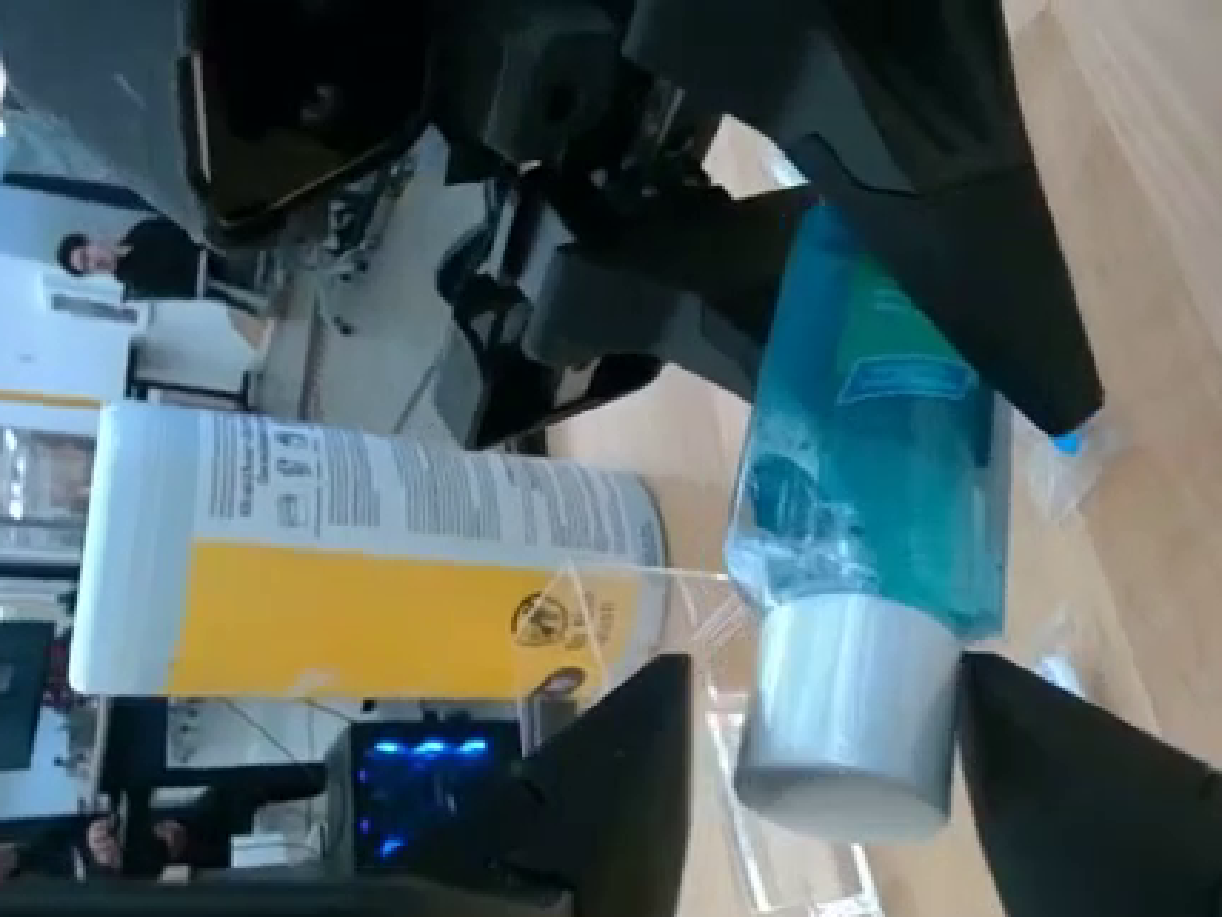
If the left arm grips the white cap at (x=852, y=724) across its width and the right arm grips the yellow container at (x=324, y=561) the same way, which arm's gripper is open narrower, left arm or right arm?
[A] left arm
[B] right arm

[A] left arm

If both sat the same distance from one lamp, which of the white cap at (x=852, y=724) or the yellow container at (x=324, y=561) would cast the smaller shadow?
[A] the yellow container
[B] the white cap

[B] the white cap

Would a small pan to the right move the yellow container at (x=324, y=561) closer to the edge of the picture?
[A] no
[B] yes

[B] yes

